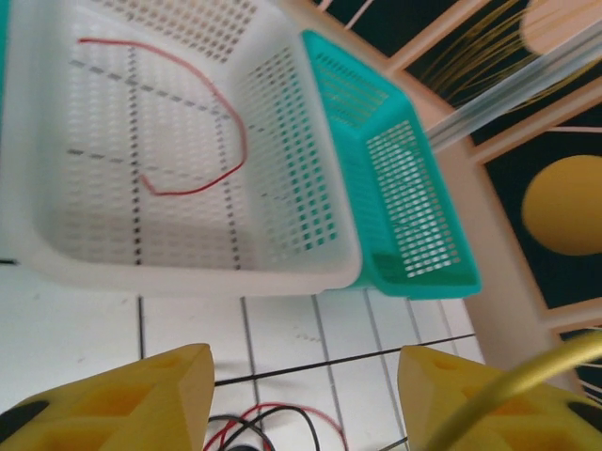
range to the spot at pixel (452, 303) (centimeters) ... 66.0
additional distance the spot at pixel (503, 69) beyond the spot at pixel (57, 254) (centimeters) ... 51.7
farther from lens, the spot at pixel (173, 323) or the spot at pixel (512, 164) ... spot at pixel (512, 164)
